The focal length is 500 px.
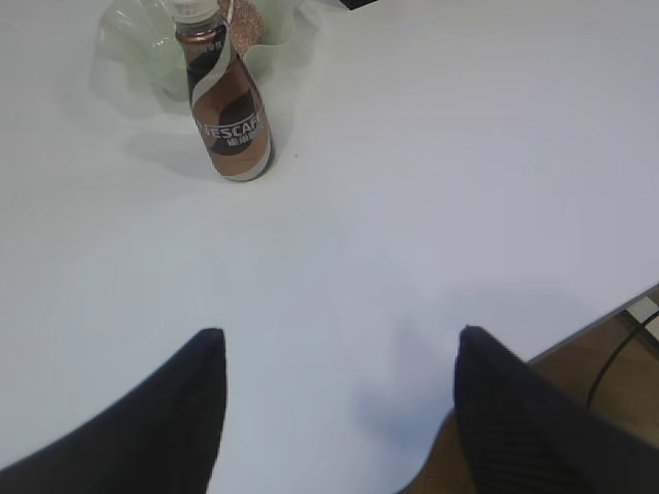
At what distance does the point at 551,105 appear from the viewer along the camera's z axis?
471 mm

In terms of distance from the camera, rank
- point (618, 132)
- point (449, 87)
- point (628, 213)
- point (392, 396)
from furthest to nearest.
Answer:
point (449, 87), point (618, 132), point (628, 213), point (392, 396)

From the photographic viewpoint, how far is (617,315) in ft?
1.163

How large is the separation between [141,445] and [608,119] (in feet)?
1.595

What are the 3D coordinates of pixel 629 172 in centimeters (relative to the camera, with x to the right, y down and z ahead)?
(24.4, -4.8, 41.6)

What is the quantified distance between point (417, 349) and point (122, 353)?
21.0cm

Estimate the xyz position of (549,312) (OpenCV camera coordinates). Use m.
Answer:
(0.151, 0.057, 0.353)

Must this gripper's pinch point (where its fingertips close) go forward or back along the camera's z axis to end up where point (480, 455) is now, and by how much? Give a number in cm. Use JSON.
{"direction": "back", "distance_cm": 1.7}

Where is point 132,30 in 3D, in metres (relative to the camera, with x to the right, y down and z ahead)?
(-0.216, -0.218, 0.556)

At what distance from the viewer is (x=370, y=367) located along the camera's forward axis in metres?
0.342

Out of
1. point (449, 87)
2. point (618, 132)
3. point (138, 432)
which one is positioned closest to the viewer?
point (138, 432)

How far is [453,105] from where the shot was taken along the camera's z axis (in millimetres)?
485

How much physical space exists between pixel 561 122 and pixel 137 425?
18.26 inches

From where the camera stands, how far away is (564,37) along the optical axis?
1.735ft

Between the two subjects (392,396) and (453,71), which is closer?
(392,396)

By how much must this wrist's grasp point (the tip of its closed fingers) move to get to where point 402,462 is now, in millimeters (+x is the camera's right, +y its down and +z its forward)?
(41, 108, 186)

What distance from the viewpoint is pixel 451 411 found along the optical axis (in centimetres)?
32.0

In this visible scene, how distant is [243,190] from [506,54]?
1.000 ft

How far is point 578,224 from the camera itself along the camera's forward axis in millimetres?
392

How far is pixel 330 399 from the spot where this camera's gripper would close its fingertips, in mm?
225

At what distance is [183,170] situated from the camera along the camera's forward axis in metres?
0.468

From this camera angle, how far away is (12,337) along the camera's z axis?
15.06 inches

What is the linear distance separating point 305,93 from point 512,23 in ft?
0.788

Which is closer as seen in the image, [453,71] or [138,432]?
[138,432]

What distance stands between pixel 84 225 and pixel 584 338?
404mm

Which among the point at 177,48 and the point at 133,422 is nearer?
the point at 133,422

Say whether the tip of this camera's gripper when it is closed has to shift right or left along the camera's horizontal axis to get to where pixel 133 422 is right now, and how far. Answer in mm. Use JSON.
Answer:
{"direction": "left", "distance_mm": 33}
